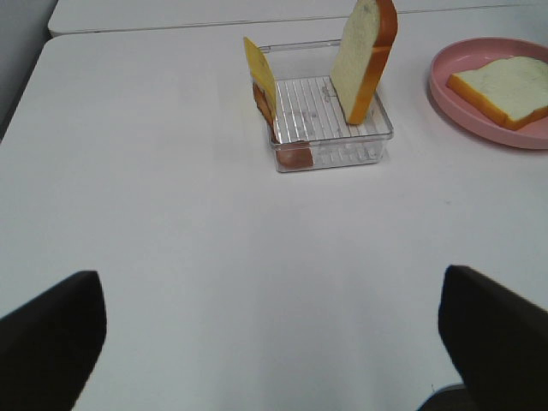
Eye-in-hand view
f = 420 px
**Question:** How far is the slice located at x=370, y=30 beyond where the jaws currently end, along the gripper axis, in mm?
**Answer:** Roughly 393 mm

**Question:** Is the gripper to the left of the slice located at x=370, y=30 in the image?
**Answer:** Yep

